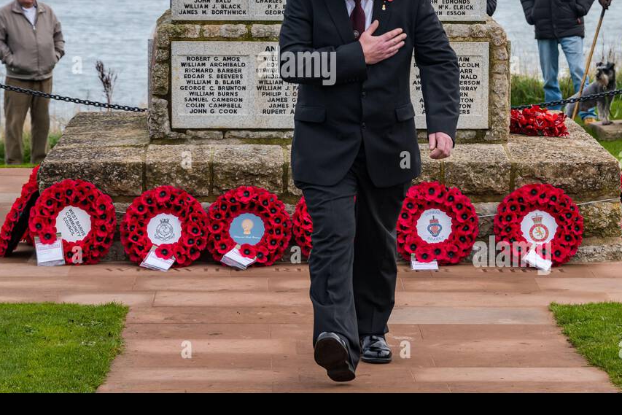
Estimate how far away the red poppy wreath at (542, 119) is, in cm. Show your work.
Edges: (509, 125), (567, 128)
True span ≈ 39.8 cm
Span in pixels = √((567 − 509)² + (128 − 125)²) = 58 px
Focal length ≈ 1420 px
Distance from the camera = focal length × true span ÷ span in pixels = 1420 × 39.8 ÷ 58 = 974.4 cm
